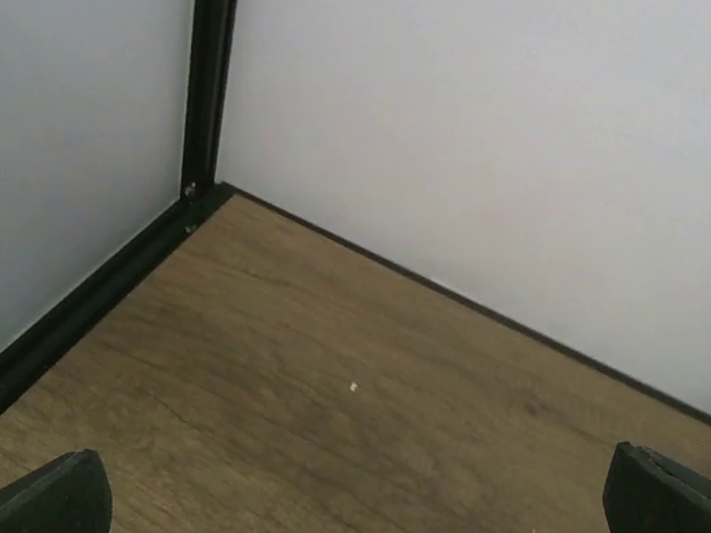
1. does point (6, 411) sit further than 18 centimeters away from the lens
Yes.
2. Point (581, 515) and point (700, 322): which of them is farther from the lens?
point (700, 322)
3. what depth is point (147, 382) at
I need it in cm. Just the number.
42
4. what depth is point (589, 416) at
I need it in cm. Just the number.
53
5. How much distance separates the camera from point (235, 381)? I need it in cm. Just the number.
45
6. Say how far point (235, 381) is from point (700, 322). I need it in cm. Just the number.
46
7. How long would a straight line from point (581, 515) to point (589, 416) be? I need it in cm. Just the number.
11
